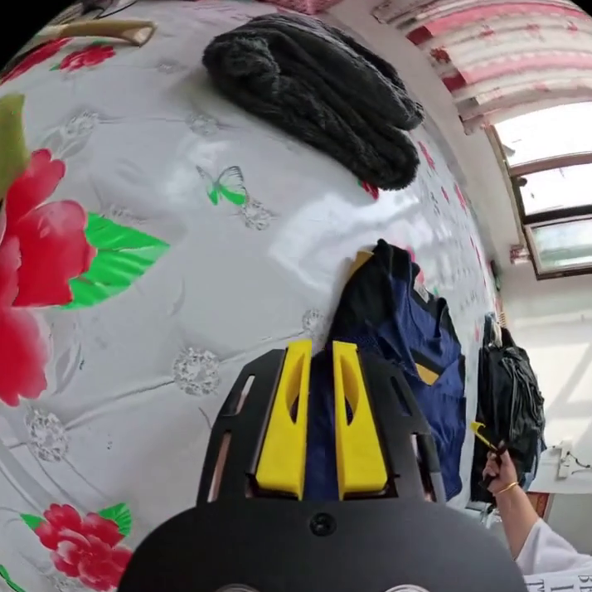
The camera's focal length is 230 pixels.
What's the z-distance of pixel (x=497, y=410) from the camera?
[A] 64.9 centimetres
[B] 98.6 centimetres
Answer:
A
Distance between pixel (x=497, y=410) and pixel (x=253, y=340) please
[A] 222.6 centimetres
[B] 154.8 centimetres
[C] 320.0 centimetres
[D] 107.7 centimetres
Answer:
D
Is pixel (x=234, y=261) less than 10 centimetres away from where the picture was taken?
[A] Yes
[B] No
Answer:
B
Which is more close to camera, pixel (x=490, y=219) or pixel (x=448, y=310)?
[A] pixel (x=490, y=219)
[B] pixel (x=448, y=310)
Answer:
B
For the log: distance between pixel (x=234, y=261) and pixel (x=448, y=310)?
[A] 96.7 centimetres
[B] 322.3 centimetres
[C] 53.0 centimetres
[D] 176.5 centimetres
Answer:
C
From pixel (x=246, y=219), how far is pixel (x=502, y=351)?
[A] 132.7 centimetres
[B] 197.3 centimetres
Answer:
A
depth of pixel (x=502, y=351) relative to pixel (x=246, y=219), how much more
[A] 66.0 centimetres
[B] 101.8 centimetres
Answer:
A
